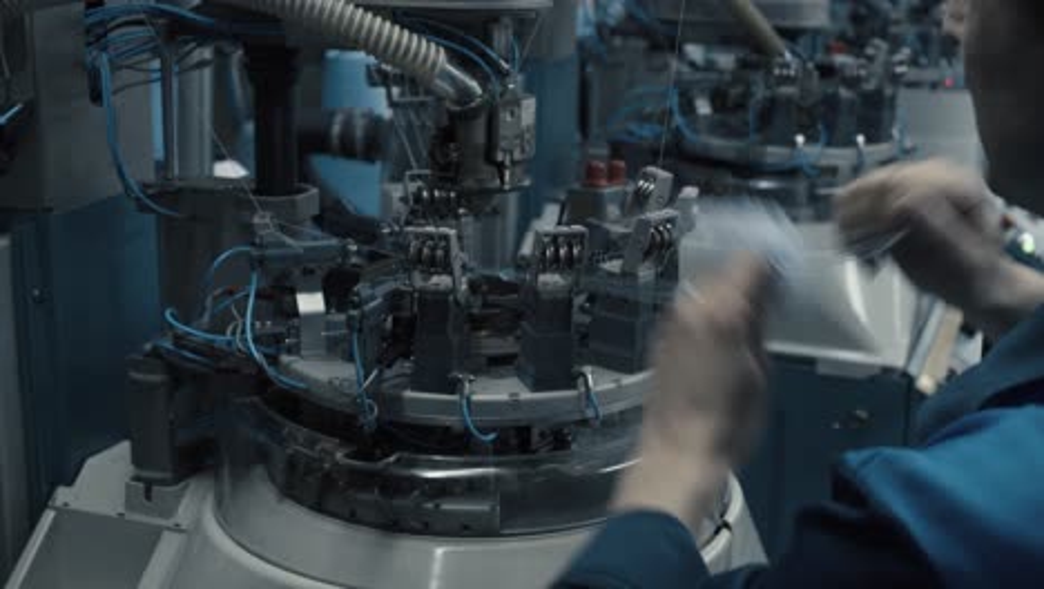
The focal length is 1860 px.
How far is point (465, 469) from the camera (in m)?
1.723
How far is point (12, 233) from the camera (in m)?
1.877
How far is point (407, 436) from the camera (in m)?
1.767
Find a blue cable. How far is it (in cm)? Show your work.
Pixel: (117, 143)
Endpoints: (99, 54), (157, 213)
Apparent span = √((157 − 99)² + (213 − 54)²) = 169 px
True span ≈ 17.3 cm
Depth = focal length × true span ÷ apparent span = 1860 × 17.3 ÷ 169 = 190.4 cm
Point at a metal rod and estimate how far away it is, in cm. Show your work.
Pixel: (170, 114)
Endpoints: (166, 50), (170, 179)
Apparent span = √((170 − 166)² + (179 − 50)²) = 129 px
True span ≈ 13.7 cm
Depth = focal length × true span ÷ apparent span = 1860 × 13.7 ÷ 129 = 197.5 cm
